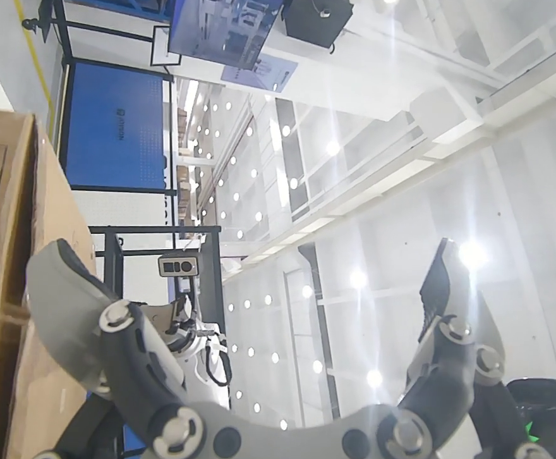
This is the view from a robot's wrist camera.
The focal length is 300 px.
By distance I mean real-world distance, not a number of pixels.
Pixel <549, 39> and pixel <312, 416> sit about 270.5 in from each other.
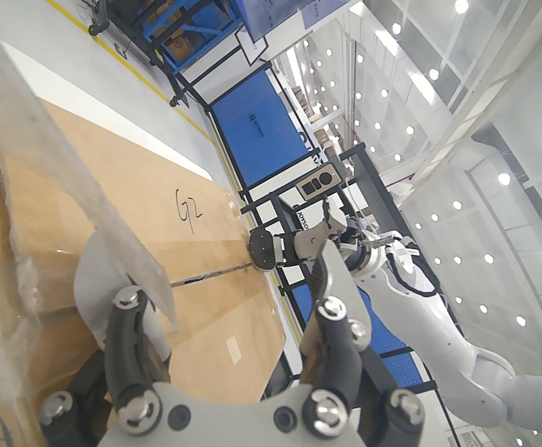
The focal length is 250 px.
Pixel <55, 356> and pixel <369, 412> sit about 4.3 in from each other.
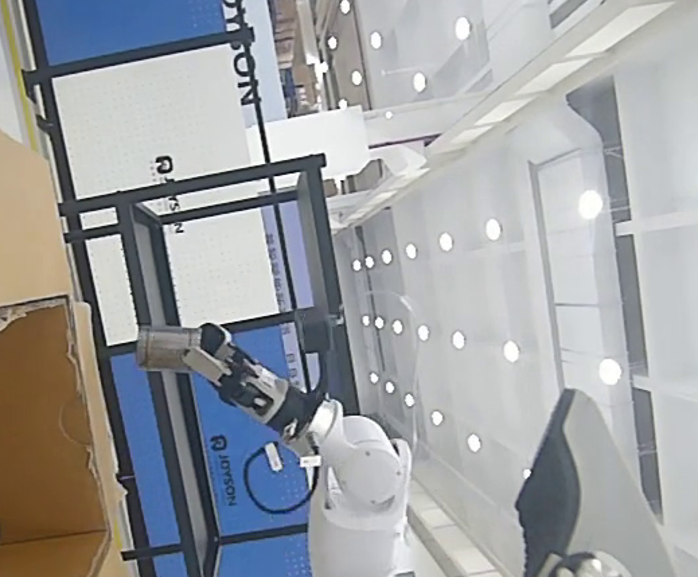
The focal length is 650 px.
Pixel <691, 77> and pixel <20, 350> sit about 209.2 in from each other.
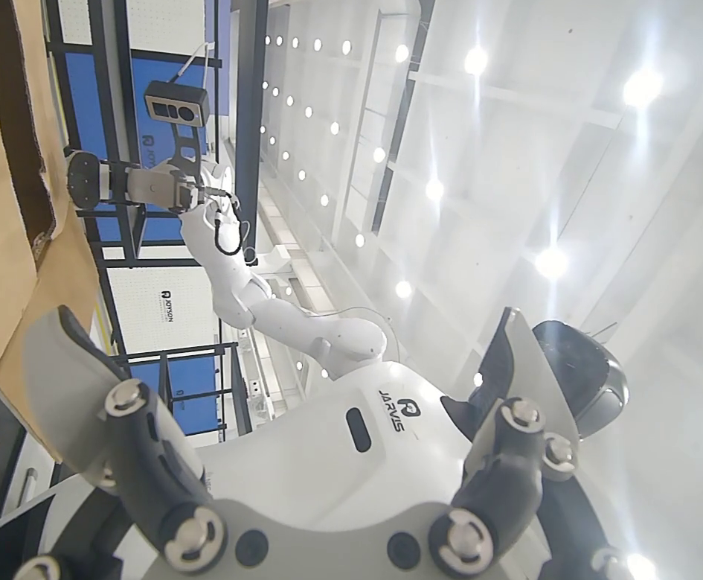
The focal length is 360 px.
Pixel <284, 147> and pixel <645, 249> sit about 248.0 in from each other.
